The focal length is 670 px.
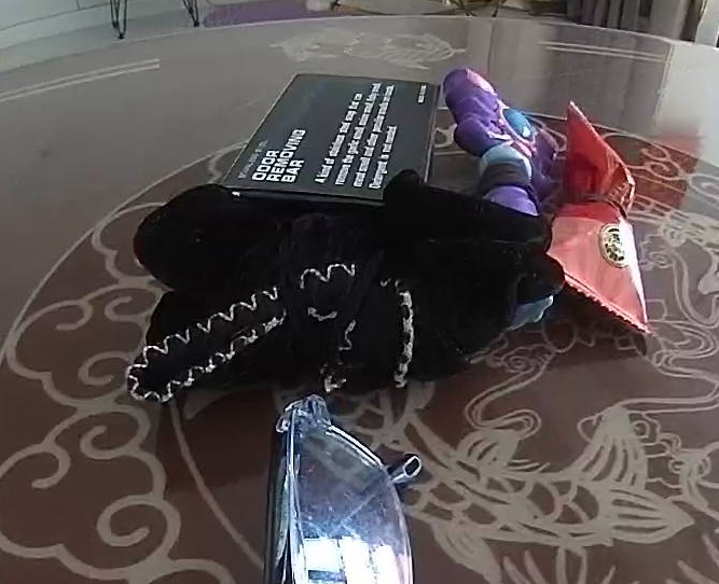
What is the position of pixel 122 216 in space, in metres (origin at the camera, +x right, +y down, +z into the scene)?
(-0.088, -0.032, 0.242)

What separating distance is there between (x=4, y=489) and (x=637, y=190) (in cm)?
26.6

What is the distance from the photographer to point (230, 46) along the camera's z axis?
0.413 meters

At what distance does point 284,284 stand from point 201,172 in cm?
13.1

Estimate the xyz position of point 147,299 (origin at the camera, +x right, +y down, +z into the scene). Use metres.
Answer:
(-0.066, 0.000, 0.201)

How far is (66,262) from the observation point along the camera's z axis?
0.717 ft

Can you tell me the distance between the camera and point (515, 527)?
0.459ft

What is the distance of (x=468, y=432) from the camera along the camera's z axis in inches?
6.36

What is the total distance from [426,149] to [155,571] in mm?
150

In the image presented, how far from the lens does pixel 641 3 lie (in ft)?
7.233

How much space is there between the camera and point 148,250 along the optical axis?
0.162 metres

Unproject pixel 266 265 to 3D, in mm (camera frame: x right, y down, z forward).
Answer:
(-22, -7, 157)

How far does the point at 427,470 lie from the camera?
0.152 m

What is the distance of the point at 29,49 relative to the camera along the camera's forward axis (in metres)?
2.297

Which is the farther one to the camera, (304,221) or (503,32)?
(503,32)

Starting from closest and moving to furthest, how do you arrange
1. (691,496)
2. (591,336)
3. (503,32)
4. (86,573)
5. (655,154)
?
1. (86,573)
2. (691,496)
3. (591,336)
4. (655,154)
5. (503,32)

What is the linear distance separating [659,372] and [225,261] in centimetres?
12.6

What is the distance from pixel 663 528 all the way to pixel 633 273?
0.279ft

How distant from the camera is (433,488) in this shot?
0.485 feet

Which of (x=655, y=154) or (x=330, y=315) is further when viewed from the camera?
(x=655, y=154)

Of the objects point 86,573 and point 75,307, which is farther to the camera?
point 75,307

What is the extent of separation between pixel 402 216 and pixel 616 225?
7.7 centimetres

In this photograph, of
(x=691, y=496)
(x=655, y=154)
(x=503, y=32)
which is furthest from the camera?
(x=503, y=32)
